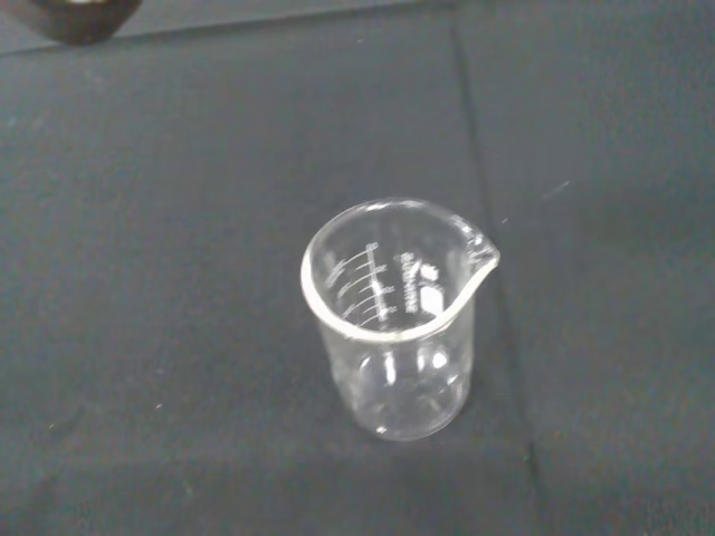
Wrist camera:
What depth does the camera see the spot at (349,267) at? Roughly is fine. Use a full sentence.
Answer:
In camera coordinates, the spot at (349,267) has a depth of 292 millimeters.
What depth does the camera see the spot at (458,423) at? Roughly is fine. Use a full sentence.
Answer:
In camera coordinates, the spot at (458,423) has a depth of 319 millimeters.
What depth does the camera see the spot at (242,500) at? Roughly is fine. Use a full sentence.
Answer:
In camera coordinates, the spot at (242,500) has a depth of 307 millimeters.
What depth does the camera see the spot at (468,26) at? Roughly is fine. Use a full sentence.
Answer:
In camera coordinates, the spot at (468,26) has a depth of 502 millimeters.
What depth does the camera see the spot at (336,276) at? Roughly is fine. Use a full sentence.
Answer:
In camera coordinates, the spot at (336,276) has a depth of 286 millimeters.
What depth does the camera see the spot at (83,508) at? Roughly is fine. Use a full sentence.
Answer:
In camera coordinates, the spot at (83,508) has a depth of 310 millimeters.
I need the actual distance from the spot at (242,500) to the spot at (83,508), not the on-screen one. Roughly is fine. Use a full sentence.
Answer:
The distance from the spot at (242,500) to the spot at (83,508) is 73 millimeters.
